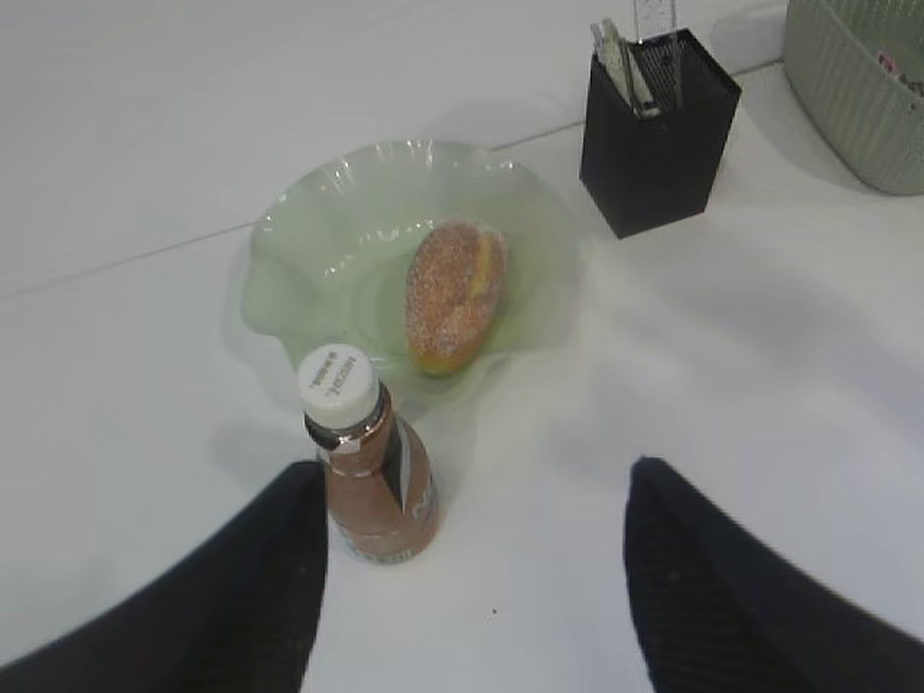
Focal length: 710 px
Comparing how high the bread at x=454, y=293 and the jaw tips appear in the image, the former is higher.
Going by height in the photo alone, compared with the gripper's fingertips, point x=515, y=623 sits lower.
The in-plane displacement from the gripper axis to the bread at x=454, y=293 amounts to 1cm left and 7cm down.
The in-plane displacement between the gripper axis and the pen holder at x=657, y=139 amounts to 12cm right and 2cm up.
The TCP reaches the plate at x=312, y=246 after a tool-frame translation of 11cm left, 6cm down and 38cm forward.
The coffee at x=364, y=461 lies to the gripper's left.
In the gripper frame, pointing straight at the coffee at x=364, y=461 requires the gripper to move down.
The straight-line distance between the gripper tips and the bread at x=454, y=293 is 31cm.
